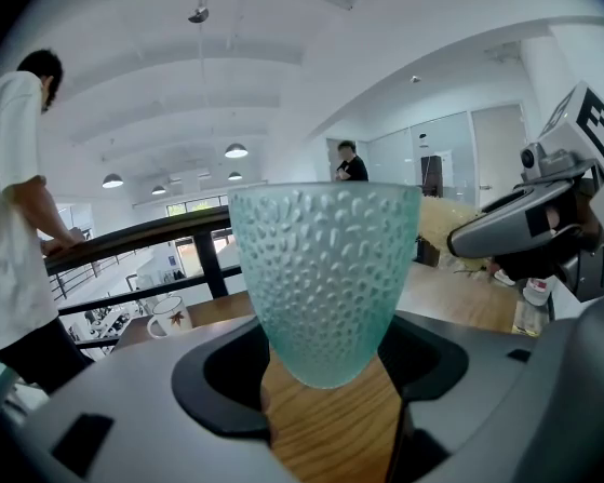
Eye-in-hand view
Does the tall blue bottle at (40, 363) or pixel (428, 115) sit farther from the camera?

I don't see any tall blue bottle in this image.

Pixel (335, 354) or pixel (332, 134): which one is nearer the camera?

Pixel (335, 354) is closest.

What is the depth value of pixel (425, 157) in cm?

It's about 113.2 centimeters away.

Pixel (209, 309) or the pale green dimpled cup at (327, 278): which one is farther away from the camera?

I think pixel (209, 309).

